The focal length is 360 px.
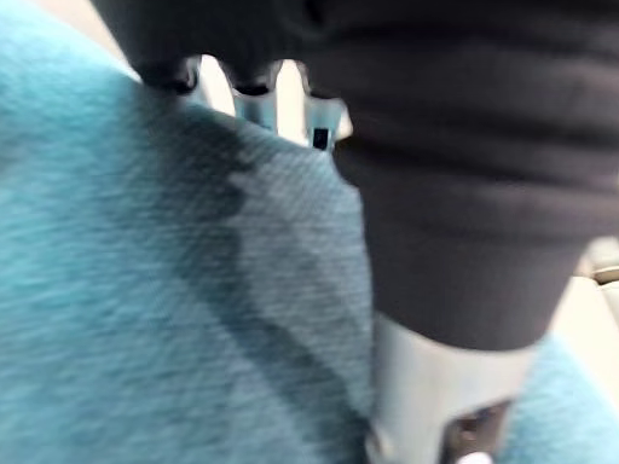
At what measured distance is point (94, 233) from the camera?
11.3 centimetres

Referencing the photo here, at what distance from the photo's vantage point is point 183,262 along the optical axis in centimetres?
11.0

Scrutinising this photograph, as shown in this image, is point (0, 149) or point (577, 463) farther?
point (0, 149)

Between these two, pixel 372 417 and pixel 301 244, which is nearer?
pixel 372 417

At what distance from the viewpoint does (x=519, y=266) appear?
0.054 m

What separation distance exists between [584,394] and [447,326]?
0.233ft

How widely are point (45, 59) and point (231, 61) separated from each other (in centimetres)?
10.3

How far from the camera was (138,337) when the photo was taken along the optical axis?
9.9cm

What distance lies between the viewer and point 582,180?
0.049m

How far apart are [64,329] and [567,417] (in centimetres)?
13.8

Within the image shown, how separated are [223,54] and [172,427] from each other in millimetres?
87

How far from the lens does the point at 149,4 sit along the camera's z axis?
0.067 m

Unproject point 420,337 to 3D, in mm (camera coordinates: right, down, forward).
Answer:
(20, 19, 65)

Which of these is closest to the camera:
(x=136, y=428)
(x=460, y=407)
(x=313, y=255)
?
(x=460, y=407)

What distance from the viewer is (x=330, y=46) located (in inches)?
2.23

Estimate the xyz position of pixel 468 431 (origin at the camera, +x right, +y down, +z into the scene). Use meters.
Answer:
(0.031, 0.039, 0.070)

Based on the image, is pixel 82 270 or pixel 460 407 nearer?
pixel 460 407

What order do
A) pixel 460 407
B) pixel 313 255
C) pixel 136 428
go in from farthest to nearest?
pixel 313 255 > pixel 136 428 > pixel 460 407

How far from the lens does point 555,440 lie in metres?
0.093

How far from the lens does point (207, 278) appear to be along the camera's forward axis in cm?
10.9

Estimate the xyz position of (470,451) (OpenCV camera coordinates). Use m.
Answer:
(0.032, 0.044, 0.072)

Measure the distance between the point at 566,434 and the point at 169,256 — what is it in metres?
0.120

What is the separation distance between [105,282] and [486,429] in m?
0.103
